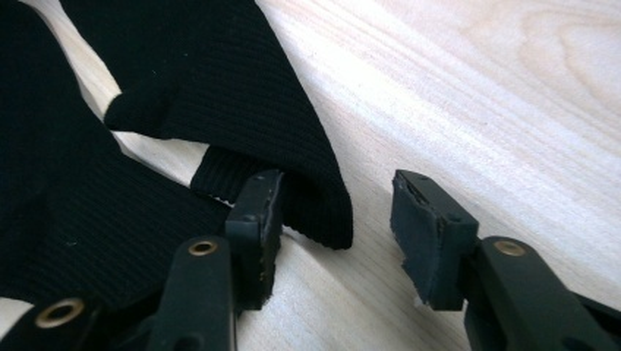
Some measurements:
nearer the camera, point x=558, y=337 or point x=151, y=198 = point x=558, y=337
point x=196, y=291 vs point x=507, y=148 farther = point x=507, y=148
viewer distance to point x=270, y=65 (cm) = 12.0
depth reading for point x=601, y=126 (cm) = 10.5
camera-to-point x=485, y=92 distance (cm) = 11.7
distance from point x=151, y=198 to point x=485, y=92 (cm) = 13.3
